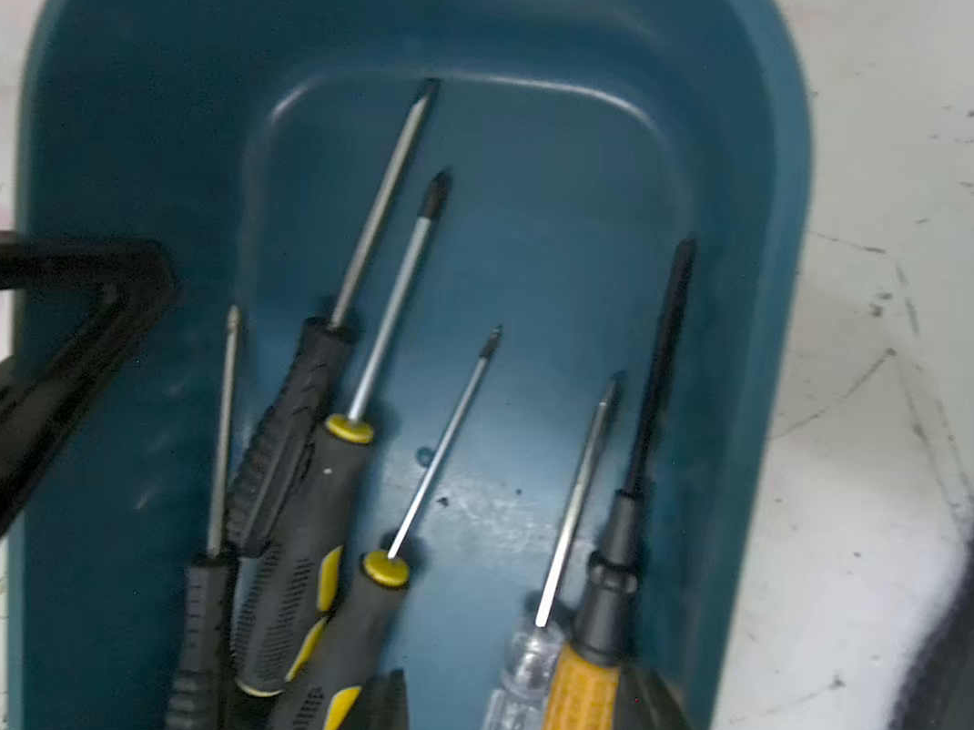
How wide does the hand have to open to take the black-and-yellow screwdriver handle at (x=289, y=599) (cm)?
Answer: 2.3 centimetres wide.
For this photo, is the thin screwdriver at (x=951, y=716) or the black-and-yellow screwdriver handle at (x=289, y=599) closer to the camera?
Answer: It's the thin screwdriver.
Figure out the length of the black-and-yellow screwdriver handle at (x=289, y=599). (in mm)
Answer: That's around 87 millimetres.
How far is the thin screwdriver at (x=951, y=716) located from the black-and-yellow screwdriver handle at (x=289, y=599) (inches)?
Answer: Just about 6.8 inches.
